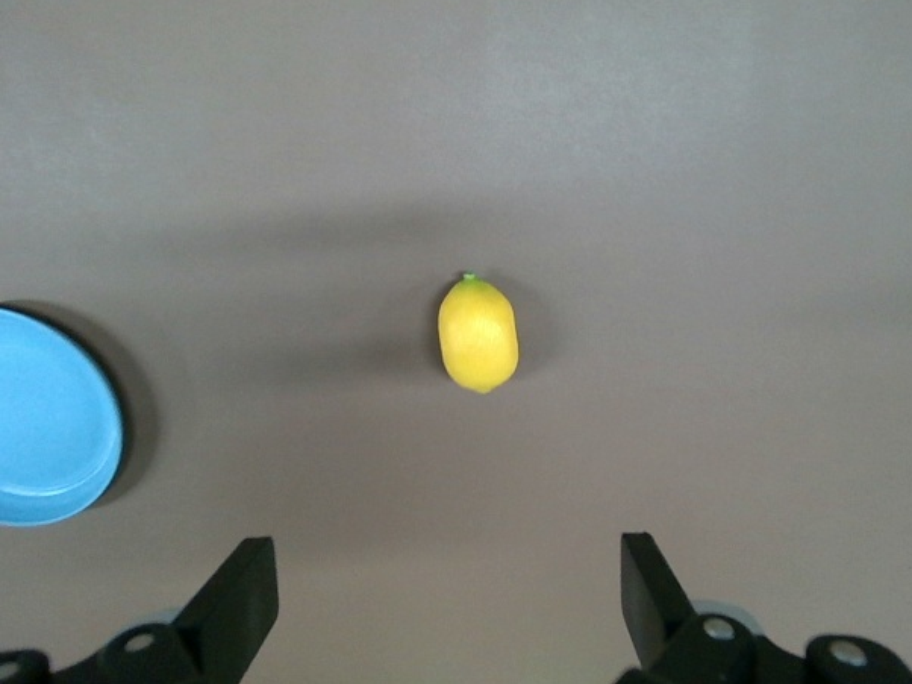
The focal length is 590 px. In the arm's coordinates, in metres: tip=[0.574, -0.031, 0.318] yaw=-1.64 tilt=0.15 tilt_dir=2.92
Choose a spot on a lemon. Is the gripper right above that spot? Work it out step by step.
Lemon: at (476, 317)
Going straight down, the gripper lands at: (478, 311)
Gap right in the picture ~ -0.001 m
Gap up in the picture ~ -0.005 m
Picture right, in the arm's axes = (cos(yaw), sin(yaw)) = (cos(-1.64), sin(-1.64)) = (-0.069, -0.998)
Picture up, in the arm's axes = (-sin(yaw), cos(yaw)) = (0.998, -0.069)
Move = gap right * picture right + gap up * picture up = -0.001 * (-0.069, -0.998) + (-0.005) * (0.998, -0.069) = (-0.005, 0.001) m
Goal = tip + move = (0.574, -0.031) + (-0.005, 0.001) = (0.569, -0.030) m
Distance to move = sqrt((-0.005)**2 + 0.001**2) = 0.005 m
Lined up (within 0.02 m)? 0.005 < 0.02, so yes
